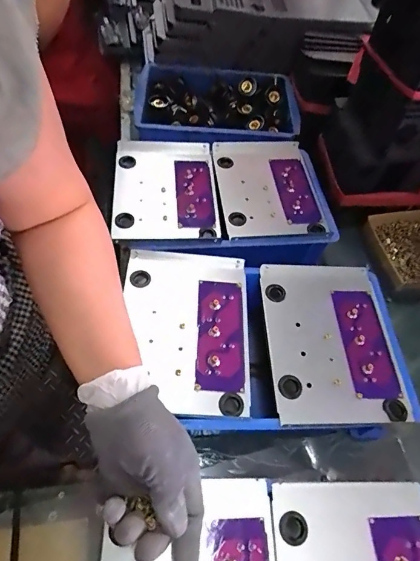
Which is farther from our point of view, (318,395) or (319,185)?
(319,185)

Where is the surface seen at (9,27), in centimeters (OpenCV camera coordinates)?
(-10.3, -13.0, 20.0)

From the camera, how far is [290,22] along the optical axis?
70.0 centimetres

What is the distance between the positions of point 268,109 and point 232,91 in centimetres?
9.1

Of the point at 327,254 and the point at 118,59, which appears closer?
the point at 327,254

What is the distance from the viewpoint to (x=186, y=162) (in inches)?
23.86

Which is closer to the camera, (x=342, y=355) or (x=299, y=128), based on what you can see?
(x=342, y=355)

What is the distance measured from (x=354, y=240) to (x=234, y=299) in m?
0.275

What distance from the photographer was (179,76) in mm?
760

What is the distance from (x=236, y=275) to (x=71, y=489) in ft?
1.017

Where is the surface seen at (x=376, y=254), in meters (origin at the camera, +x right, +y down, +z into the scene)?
(0.259, -0.041, 0.604)

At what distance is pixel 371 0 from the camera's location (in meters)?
0.771

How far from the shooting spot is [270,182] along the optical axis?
0.604 metres

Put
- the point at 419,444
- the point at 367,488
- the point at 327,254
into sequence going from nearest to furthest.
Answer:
the point at 367,488
the point at 419,444
the point at 327,254

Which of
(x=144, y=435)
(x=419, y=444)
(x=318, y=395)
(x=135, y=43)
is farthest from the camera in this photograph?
(x=135, y=43)

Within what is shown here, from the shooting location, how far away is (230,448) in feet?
1.511

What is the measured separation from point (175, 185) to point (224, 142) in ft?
0.444

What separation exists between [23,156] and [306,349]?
1.132 feet

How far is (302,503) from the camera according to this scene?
36.1cm

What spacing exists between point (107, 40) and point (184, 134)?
46.0 cm

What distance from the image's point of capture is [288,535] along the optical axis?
349mm

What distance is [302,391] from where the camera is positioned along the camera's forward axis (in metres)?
0.419

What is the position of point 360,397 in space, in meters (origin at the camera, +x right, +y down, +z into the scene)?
(0.163, 0.127, 0.422)
